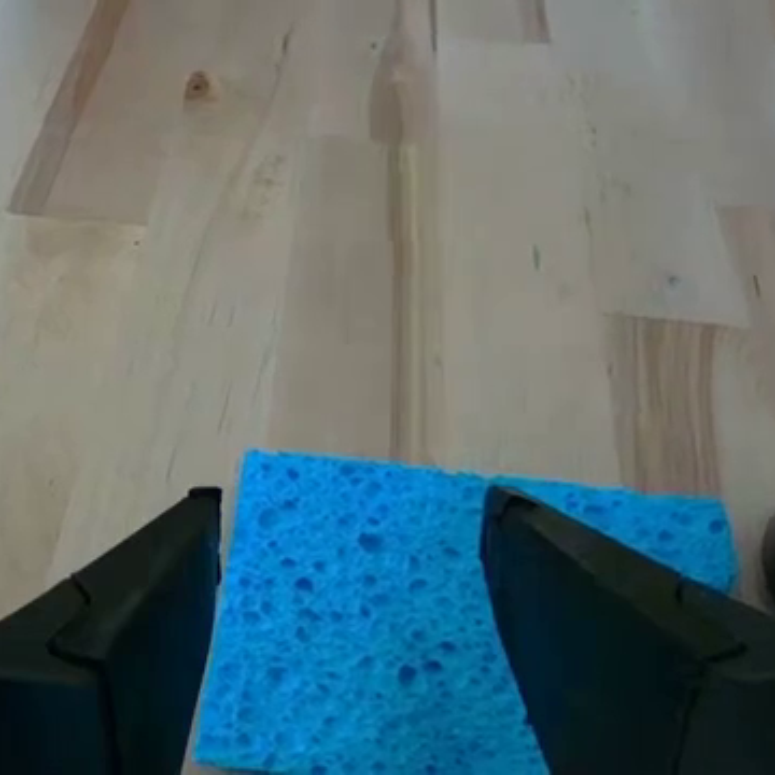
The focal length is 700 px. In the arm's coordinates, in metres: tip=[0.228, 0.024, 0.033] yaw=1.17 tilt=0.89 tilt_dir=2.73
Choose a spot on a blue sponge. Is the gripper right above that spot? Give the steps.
Blue sponge: at (349, 625)
Going straight down, the gripper lands at: (340, 581)
Gap right in the image ≈ 0.001 m
Gap up in the image ≈ -0.008 m
Image right, in the arm's axes = (cos(yaw), sin(yaw)) = (cos(1.17), sin(1.17)) = (0.390, 0.921)
Image up, in the arm's axes = (-sin(yaw), cos(yaw)) = (-0.921, 0.390)
Move = gap right × image right + gap up × image up = 0.001 × (0.390, 0.921) + (-0.008) × (-0.921, 0.390) = (0.008, -0.002) m
New position = tip + move = (0.228, 0.024) + (0.008, -0.002) = (0.236, 0.022) m
Length of the move = √(0.008² + (-0.002)²) = 0.008 m
Lined up (within 0.02 m)? 0.008 < 0.02, so yes
